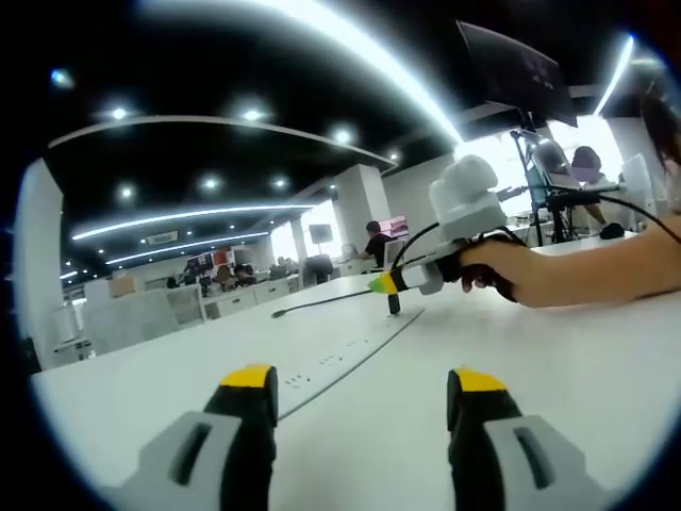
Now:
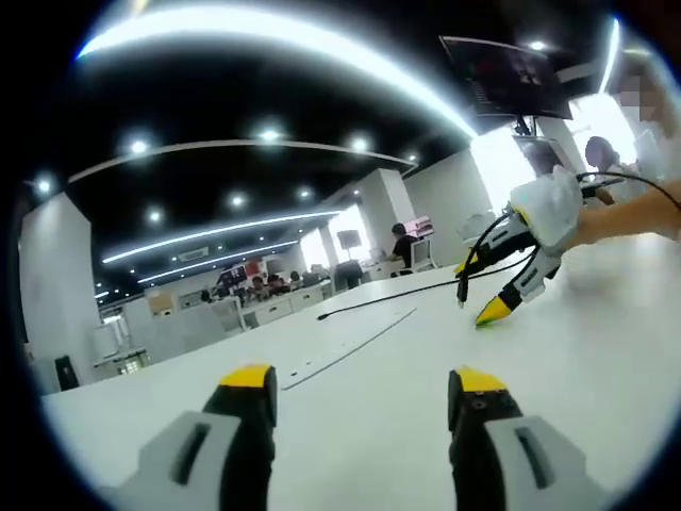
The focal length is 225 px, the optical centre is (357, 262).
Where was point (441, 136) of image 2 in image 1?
[425, 138]
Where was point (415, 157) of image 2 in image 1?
[396, 156]
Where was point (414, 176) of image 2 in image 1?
[393, 175]
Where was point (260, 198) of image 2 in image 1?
[234, 183]
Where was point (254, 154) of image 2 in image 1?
[234, 135]
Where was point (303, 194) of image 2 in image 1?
[279, 183]
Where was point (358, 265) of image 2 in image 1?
[328, 260]
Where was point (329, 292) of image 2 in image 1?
[296, 286]
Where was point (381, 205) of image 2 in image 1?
[357, 202]
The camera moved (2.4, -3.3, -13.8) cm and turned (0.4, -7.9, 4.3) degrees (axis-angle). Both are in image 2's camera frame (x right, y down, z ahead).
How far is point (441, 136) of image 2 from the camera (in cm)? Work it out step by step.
Match in image 1: (425, 138)
Lens distortion: too large to triangulate
Depth ~ 402.8 cm
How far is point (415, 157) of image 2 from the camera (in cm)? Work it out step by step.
Match in image 1: (396, 156)
Lens distortion: too large to triangulate
Depth ~ 475.0 cm
